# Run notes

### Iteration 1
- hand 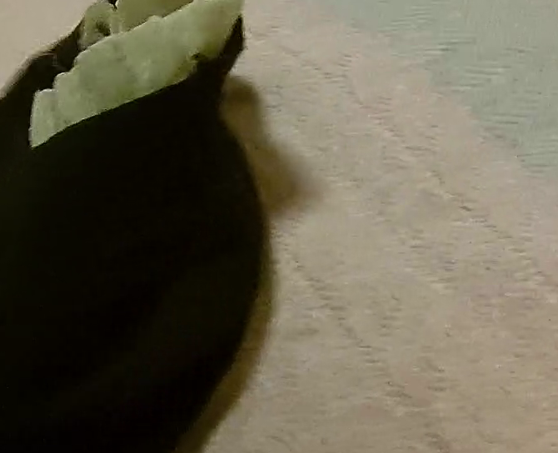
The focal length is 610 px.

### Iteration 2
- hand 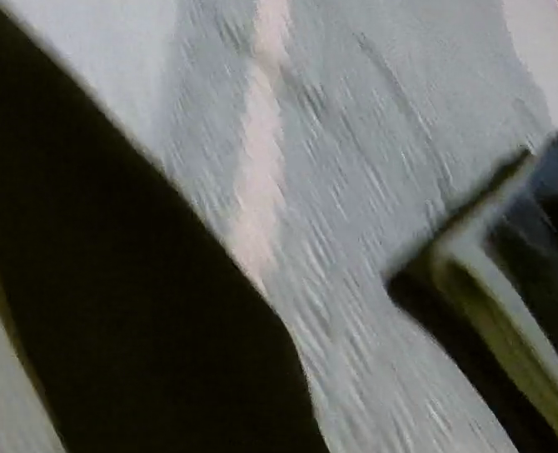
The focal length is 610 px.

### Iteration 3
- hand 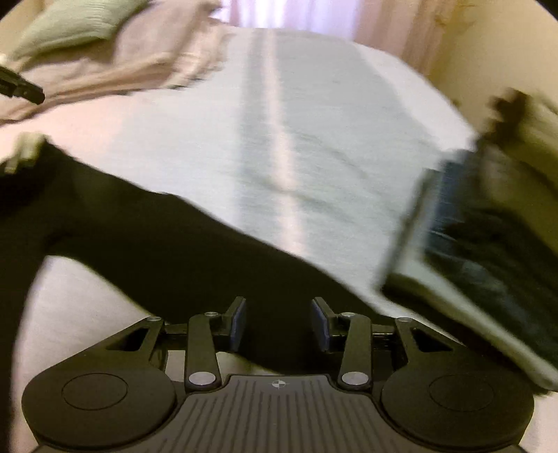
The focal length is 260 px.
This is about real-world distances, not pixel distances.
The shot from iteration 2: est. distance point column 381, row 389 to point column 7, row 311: 20.0 cm
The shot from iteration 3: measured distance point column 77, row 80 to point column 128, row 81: 14.8 cm
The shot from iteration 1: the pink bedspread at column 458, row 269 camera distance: 21.1 cm
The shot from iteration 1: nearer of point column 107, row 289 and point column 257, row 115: point column 107, row 289
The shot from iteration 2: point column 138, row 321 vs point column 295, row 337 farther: point column 295, row 337
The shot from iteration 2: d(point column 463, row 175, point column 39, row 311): 37.6 cm
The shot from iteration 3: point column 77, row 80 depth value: 38.7 cm
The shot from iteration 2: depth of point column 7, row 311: 21.2 cm
